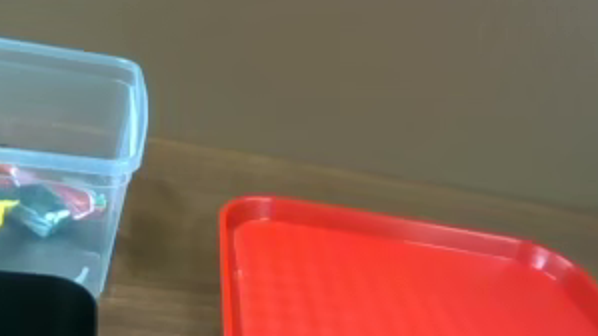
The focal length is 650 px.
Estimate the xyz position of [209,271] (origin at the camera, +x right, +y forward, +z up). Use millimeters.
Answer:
(-62, 437, -70)

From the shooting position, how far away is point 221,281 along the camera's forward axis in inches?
15.76

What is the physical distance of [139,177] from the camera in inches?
20.88

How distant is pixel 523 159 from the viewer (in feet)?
2.234

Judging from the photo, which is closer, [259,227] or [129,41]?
[259,227]

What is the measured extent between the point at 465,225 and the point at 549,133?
142mm

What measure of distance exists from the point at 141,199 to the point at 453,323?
24.6 cm

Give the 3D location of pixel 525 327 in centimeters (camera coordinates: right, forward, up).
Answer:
(15.8, 47.6, -11.3)

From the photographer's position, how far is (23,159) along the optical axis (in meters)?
0.300

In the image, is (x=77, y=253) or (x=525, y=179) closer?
(x=77, y=253)

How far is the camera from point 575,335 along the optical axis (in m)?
0.483

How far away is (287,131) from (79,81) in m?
0.227

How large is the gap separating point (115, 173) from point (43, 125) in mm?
172

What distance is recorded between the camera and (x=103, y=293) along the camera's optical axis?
38.3cm

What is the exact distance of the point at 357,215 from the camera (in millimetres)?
535

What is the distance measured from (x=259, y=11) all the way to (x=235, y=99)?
3.21 inches

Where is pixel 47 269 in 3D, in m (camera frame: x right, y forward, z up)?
(-0.144, 0.354, -0.057)

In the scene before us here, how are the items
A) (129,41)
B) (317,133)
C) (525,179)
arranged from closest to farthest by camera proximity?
(129,41), (317,133), (525,179)

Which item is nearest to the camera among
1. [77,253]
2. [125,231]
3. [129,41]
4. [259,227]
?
[77,253]

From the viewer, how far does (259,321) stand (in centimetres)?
39.7

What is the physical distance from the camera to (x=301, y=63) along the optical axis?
59.9 centimetres

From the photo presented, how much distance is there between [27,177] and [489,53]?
45.1 cm

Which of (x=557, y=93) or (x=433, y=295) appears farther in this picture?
(x=557, y=93)
